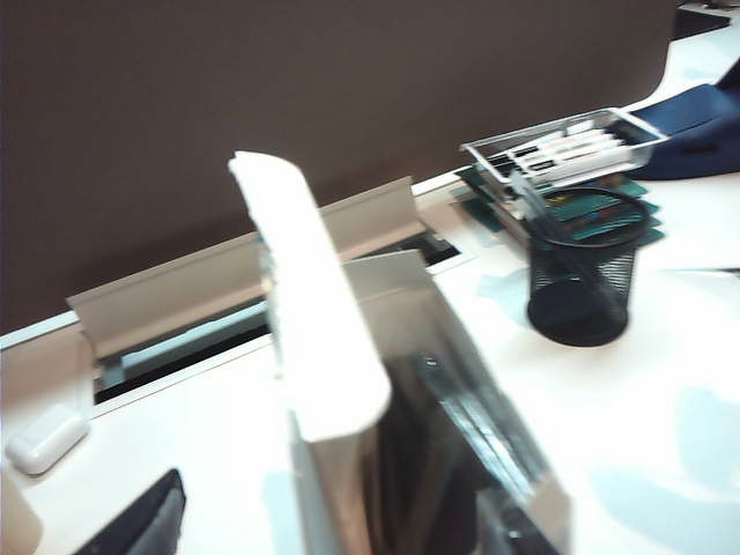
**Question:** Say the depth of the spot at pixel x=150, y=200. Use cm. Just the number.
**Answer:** 51.5

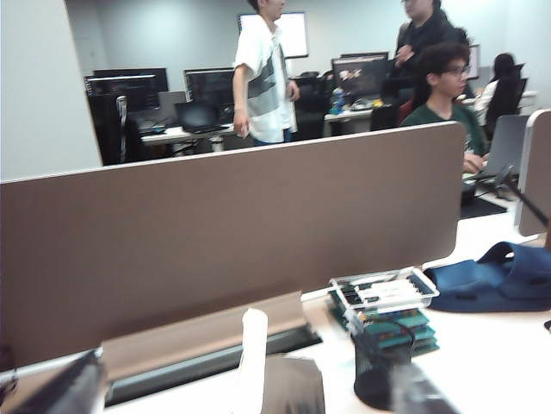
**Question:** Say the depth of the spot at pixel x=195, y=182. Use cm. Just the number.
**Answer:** 66.4

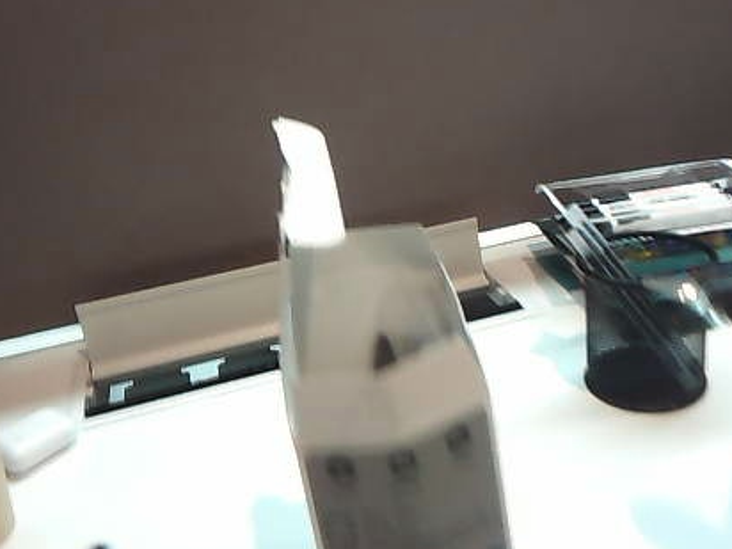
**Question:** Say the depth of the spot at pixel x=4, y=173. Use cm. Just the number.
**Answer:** 66.8

